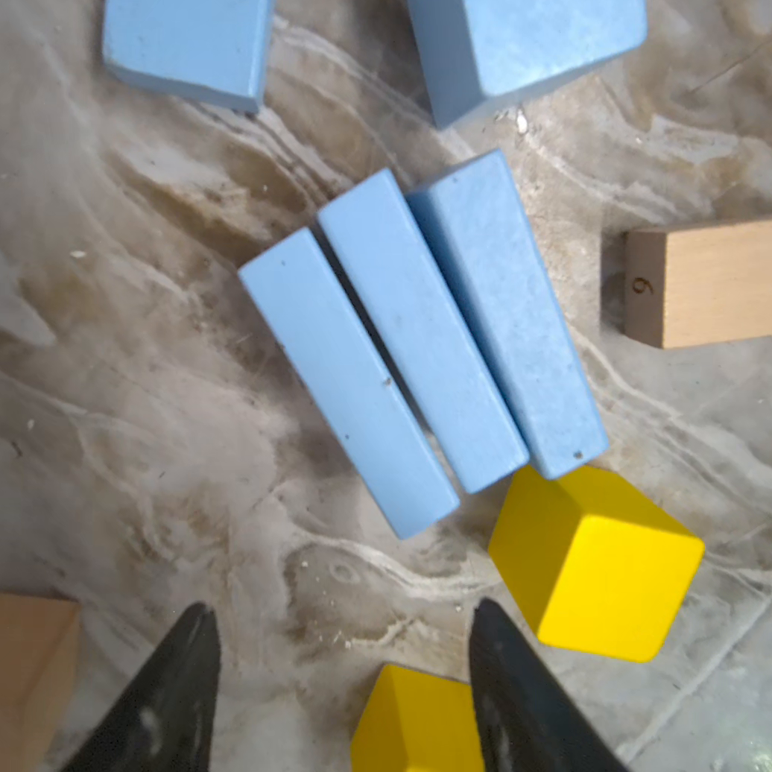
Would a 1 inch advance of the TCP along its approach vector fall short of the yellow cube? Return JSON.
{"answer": false}
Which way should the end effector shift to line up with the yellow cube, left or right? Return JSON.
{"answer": "right"}
